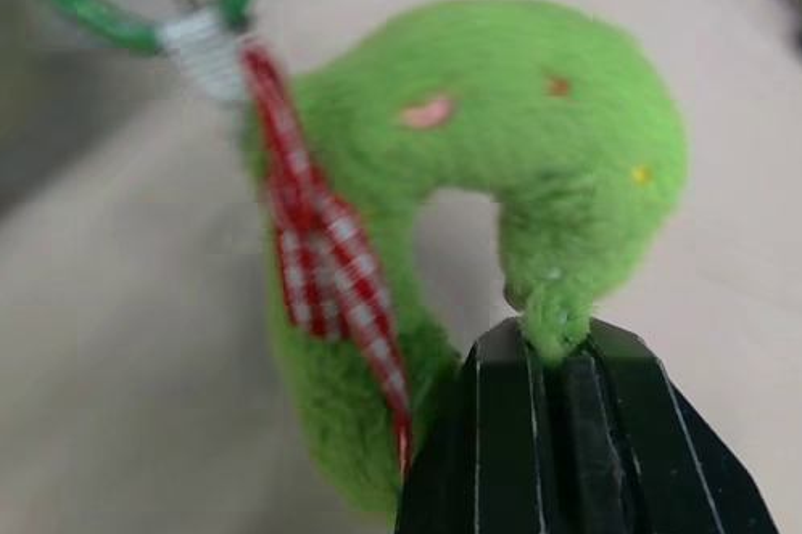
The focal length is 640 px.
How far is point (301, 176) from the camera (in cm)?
7.7
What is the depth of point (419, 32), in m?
0.083
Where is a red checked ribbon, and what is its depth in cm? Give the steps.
Location: (334, 287)
Edge pixels: (281, 273), (370, 243)
Span in the image = √((370 − 281)² + (273 − 243)²) = 94 px
True span ≈ 1.3 cm
Depth = focal length × true span ÷ span in the image = 640 × 1.3 ÷ 94 = 8.9 cm
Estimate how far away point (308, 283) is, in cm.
8.3
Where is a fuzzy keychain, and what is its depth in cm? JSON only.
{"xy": [519, 102], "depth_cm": 7.9}
